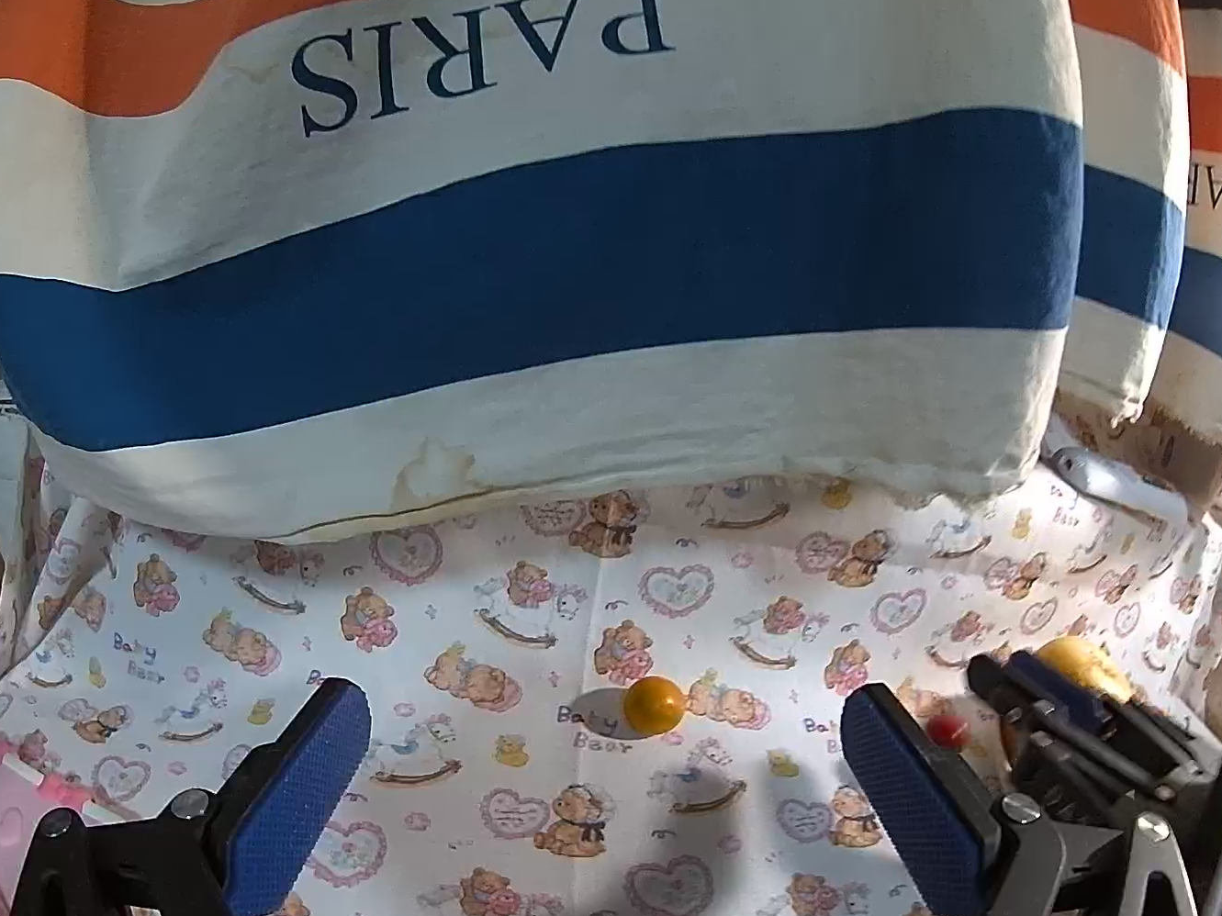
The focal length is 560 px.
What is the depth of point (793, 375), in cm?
16.1
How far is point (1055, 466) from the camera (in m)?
0.274
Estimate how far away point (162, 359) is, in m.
0.147
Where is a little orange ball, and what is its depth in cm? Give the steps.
Location: (652, 705)
Opposite edges: (622, 705), (685, 705)
Apparent size = 685 - 622 = 63 px
Real size ≈ 3.0 cm
Depth = focal length · real size / apparent size = 560 · 3.0 / 63 = 26.7 cm
